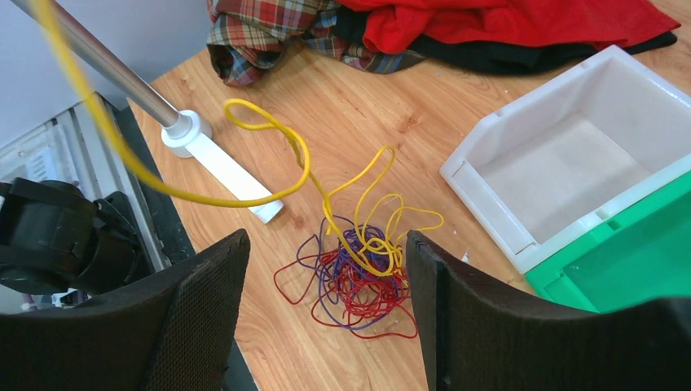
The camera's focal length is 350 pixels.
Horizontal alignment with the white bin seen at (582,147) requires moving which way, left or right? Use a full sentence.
To bring the tool in line with the white bin seen at (582,147), nudge it right.
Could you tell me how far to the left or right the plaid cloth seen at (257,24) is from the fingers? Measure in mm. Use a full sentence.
The lateral shift required before the jaws line up with the plaid cloth seen at (257,24) is 96 millimeters to the left.
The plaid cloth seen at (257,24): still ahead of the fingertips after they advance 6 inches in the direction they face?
yes
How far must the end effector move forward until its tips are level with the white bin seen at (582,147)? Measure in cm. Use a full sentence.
The gripper's remaining advance to be level with the white bin seen at (582,147) is 18.5 centimeters.
